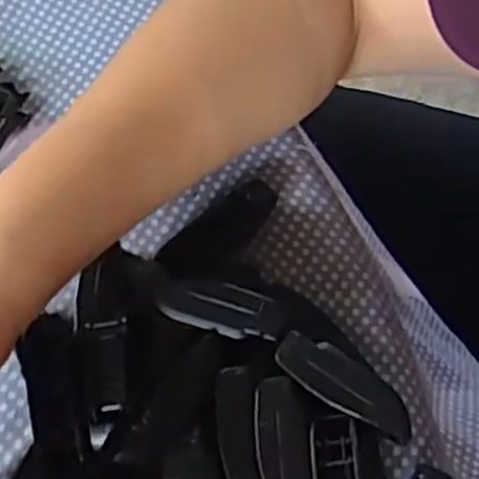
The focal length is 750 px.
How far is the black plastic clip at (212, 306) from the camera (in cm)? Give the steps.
Opposite edges: (158, 290), (282, 327)
Physical size ~ 4.8 cm
Size in pixels = sqrt((282 - 158)**2 + (327 - 290)**2) = 129 px
Distance from the camera = focal length * physical size / size in pixels = 750 * 4.8 / 129 = 27.9 cm
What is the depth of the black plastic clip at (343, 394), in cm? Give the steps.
Opposite edges: (277, 345), (410, 424)
Physical size ~ 5.5 cm
Size in pixels = sqrt((410 - 277)**2 + (424 - 345)**2) = 155 px
Distance from the camera = focal length * physical size / size in pixels = 750 * 5.5 / 155 = 26.6 cm
